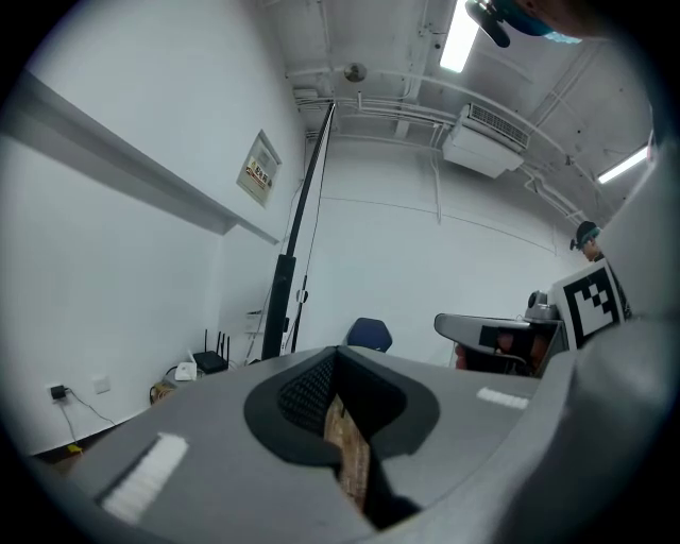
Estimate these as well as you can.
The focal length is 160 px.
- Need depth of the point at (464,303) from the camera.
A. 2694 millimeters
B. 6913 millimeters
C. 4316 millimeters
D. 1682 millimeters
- D. 1682 millimeters
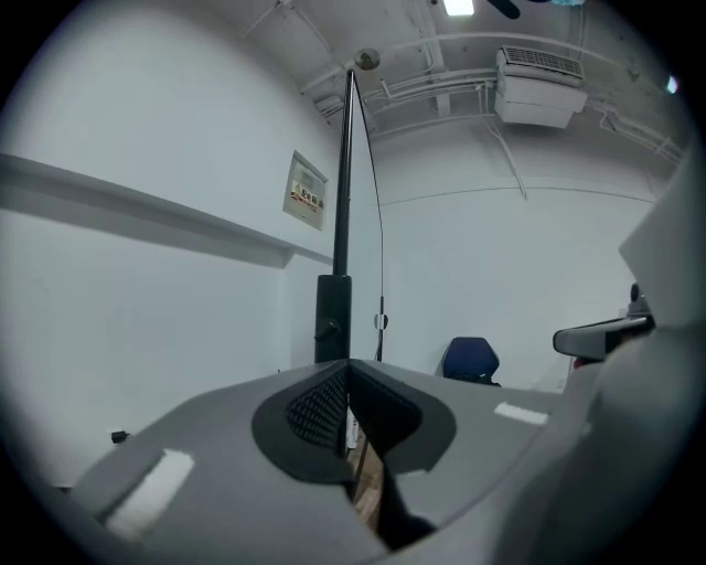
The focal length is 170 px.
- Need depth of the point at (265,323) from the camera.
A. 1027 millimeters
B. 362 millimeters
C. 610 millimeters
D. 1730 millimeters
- A. 1027 millimeters
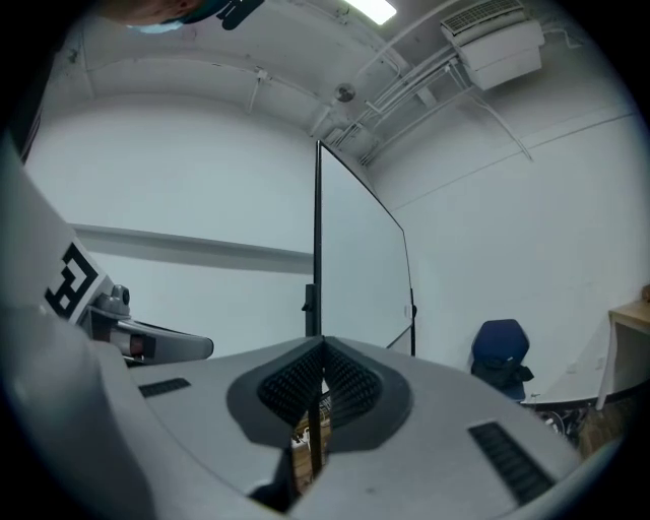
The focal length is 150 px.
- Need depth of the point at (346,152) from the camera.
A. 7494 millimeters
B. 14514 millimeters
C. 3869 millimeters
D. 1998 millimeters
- D. 1998 millimeters
